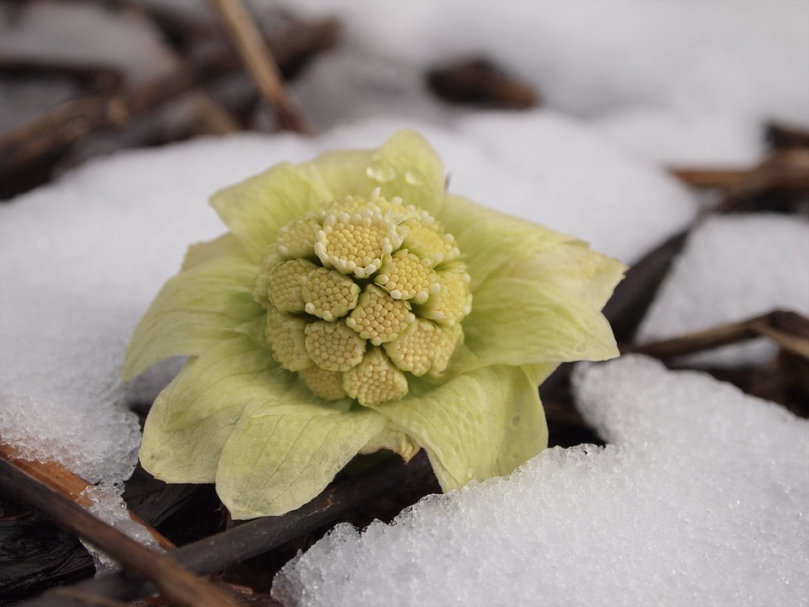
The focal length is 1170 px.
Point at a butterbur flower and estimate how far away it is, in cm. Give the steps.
Location: (363, 330)
Edge pixels: (127, 378), (623, 266)
Size in the image = √((623 − 127)² + (378 − 266)²) = 508 px
Physical size ≈ 6.4 cm
Distance = focal length × physical size ÷ size in the image = 1170 × 6.4 ÷ 508 = 14.7 cm
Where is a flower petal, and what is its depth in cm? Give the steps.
Location: (474, 423)
Edge pixels: (373, 408), (543, 420)
Size in the image = √((543 − 373)² + (420 − 408)²) = 170 px
Physical size ≈ 2.1 cm
Distance = focal length × physical size ÷ size in the image = 1170 × 2.1 ÷ 170 = 14.5 cm
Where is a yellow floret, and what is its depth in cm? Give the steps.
Location: (356, 241)
Edge pixels: (314, 248), (400, 236)
Size in the image = √((400 − 314)² + (248 − 236)²) = 87 px
Physical size ≈ 1.1 cm
Distance = focal length × physical size ÷ size in the image = 1170 × 1.1 ÷ 87 = 14.8 cm
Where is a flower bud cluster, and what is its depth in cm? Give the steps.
Location: (363, 298)
Edge pixels: (267, 322), (466, 273)
Size in the image = √((466 − 267)² + (322 − 273)²) = 205 px
Physical size ≈ 2.6 cm
Distance = focal length × physical size ÷ size in the image = 1170 × 2.6 ÷ 205 = 14.8 cm
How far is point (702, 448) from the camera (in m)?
0.16
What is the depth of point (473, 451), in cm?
14.2
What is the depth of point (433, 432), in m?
0.14
